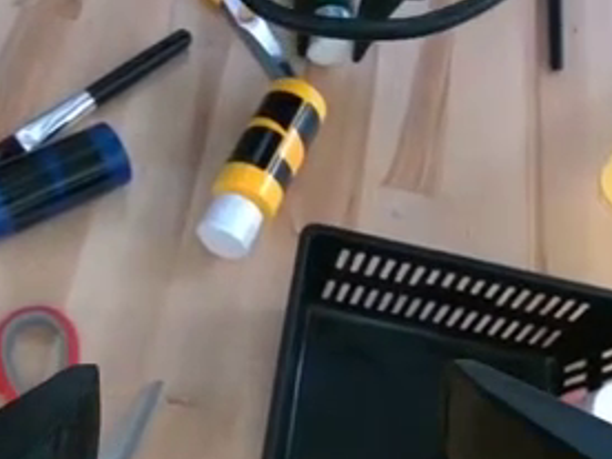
viewer distance to the orange-banded paint bottle (metres) = 0.346
sensor-to-black basket at (x=398, y=307) distance (metres) = 0.345
the orange-banded paint bottle width (metres) = 0.031
